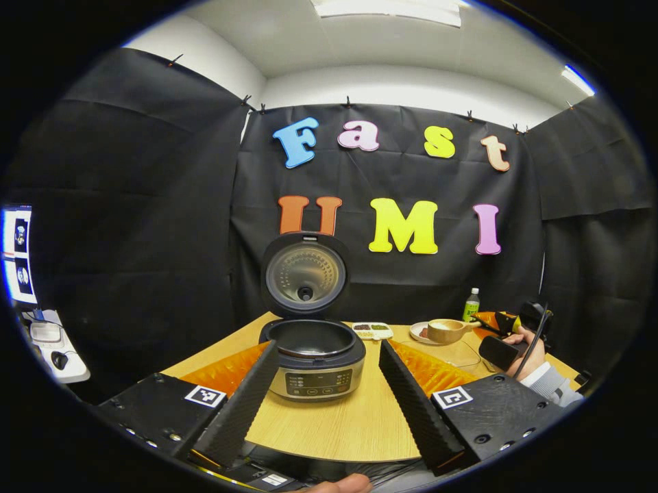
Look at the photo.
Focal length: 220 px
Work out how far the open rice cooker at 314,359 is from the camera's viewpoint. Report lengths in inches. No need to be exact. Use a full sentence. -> Measured from the camera, the open rice cooker at 314,359 is 14 in away.
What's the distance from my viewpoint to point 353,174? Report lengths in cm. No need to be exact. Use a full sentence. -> In camera coordinates, point 353,174 has a depth of 109 cm.
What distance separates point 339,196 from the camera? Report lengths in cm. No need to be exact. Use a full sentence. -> Along the camera's viewing axis, point 339,196 is 109 cm out.
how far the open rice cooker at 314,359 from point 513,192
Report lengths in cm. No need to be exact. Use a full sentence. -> The open rice cooker at 314,359 and point 513,192 sit about 138 cm from each other.
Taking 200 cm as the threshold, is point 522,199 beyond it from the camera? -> No
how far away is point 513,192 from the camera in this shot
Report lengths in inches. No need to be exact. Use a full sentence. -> The camera sees point 513,192 at a depth of 36 in.
